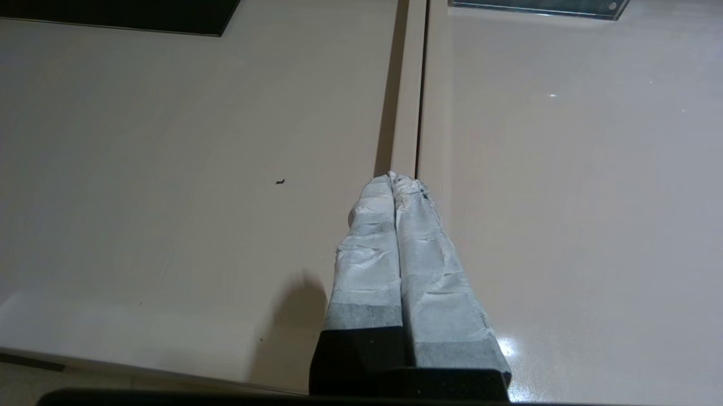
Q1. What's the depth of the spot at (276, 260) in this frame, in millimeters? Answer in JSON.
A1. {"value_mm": 220}

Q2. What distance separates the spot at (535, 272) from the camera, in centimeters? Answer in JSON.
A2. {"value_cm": 21.4}

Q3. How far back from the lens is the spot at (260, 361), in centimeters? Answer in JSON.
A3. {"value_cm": 19.1}

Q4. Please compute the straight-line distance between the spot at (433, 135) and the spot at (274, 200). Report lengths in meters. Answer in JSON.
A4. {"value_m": 0.120}

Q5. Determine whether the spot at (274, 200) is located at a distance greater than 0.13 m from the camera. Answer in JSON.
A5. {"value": true}

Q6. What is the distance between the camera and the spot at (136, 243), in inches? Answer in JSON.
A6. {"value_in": 8.9}

